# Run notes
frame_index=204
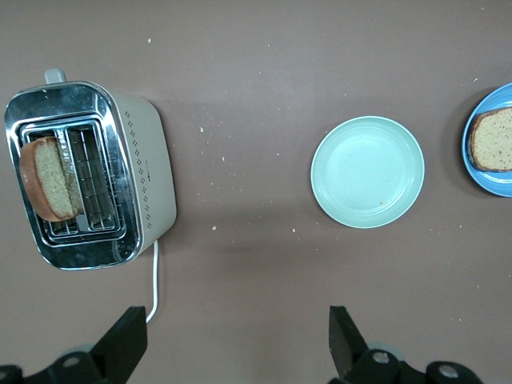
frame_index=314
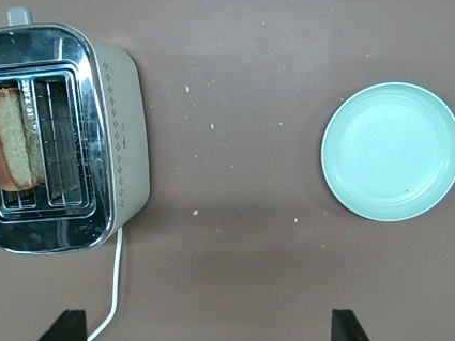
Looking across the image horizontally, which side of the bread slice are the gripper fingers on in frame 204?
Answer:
Right.
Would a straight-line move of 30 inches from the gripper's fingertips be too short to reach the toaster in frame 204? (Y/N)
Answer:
N.
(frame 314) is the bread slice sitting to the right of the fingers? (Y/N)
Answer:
N.
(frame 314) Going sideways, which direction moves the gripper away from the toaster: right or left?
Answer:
Right.
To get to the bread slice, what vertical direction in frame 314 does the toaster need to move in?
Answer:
Down.
